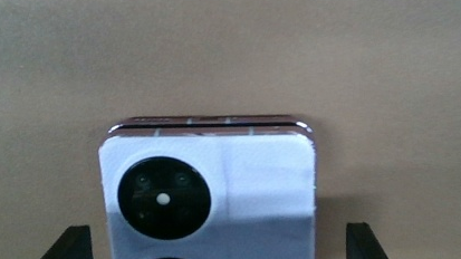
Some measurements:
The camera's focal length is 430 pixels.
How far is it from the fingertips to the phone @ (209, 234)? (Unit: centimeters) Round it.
2 centimeters
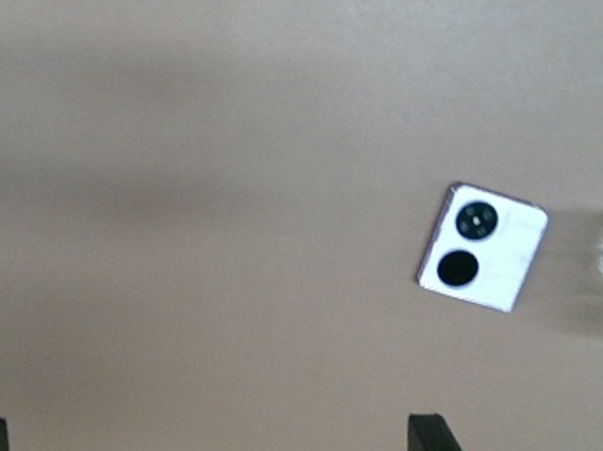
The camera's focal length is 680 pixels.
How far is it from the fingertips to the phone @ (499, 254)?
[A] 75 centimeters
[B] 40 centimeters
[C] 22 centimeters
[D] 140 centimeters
[B]
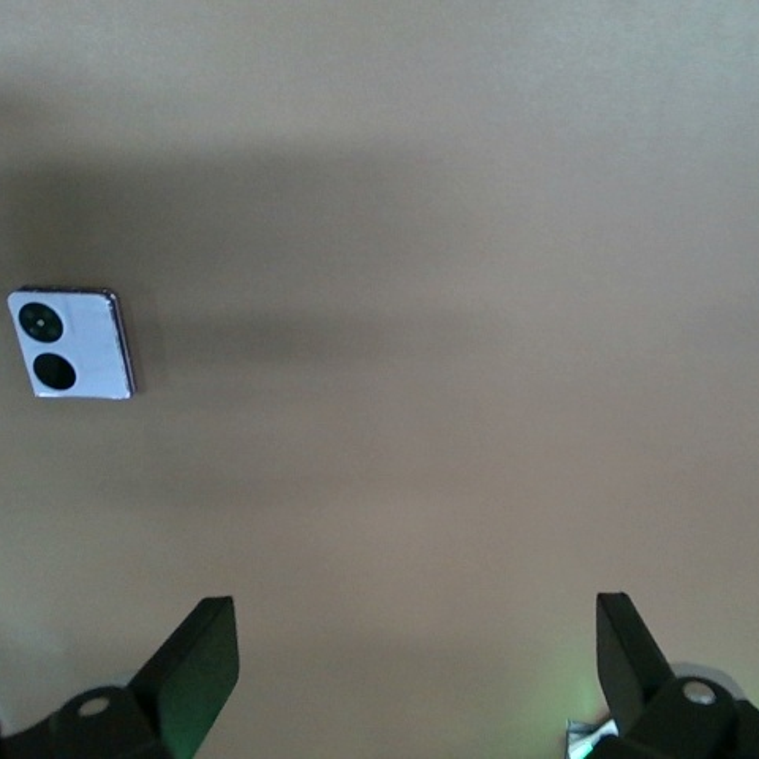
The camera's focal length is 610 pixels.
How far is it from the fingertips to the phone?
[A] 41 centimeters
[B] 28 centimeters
[A]
